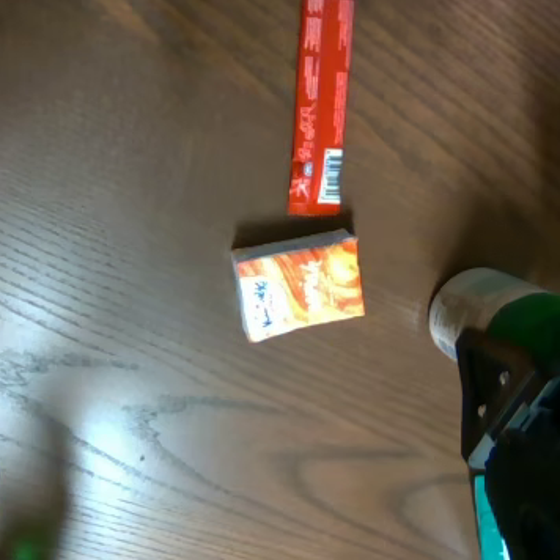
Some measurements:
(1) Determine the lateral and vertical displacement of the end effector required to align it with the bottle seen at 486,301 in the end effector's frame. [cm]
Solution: The gripper should go 15.2cm right and 7.7cm down.
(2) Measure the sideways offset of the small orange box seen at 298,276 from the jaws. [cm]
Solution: Roughly 3.6cm right.
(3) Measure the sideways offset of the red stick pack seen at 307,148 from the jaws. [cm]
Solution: Roughly 4.1cm right.
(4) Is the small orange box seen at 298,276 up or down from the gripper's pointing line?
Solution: Go down.
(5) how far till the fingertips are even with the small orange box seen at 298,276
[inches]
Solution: Roughly 7.7in.
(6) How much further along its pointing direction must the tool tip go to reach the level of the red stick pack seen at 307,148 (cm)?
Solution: Approximately 23.0cm.
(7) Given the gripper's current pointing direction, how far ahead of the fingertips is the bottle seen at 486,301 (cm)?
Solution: Close to 20.1cm.
